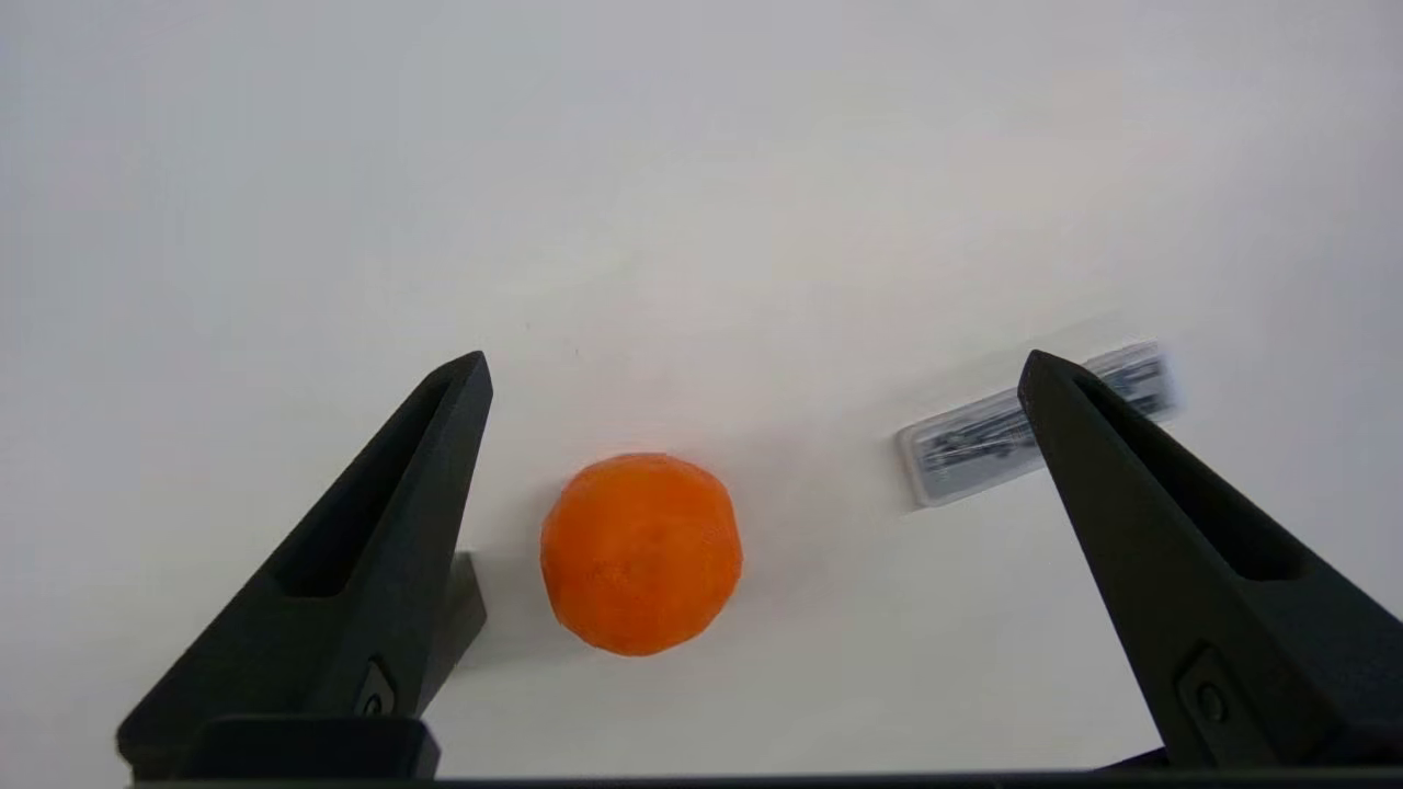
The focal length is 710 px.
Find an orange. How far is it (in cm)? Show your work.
Location: (640, 540)
Endpoints: (619, 455), (661, 650)
Size in pixels = √((661 - 619)² + (650 - 455)²) = 199 px
True size ≈ 7.0 cm
Depth = focal length × true size / size in pixels = 710 × 7.0 / 199 = 25.0 cm
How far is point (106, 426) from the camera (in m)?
0.29
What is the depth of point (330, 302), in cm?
29.5
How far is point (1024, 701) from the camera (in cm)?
32.3
